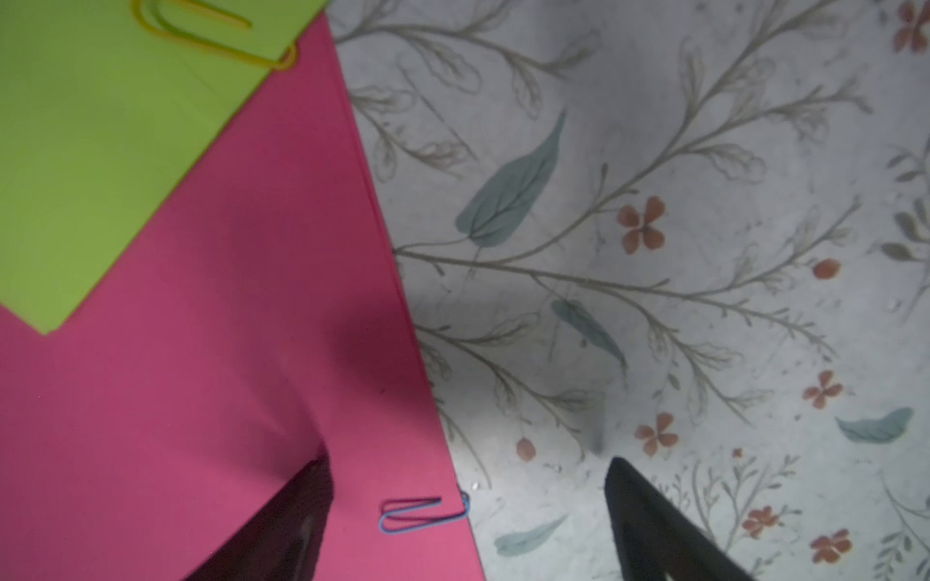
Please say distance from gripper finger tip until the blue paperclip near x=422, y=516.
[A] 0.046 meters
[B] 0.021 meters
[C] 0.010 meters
B
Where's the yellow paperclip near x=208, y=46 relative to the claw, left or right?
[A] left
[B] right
A
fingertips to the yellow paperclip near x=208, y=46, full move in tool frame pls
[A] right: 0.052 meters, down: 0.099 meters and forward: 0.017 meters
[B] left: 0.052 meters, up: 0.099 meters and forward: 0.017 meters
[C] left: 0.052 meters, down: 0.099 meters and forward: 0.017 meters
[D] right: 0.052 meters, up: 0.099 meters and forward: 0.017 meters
B
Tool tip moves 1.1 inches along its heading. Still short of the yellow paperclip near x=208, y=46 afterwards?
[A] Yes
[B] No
B
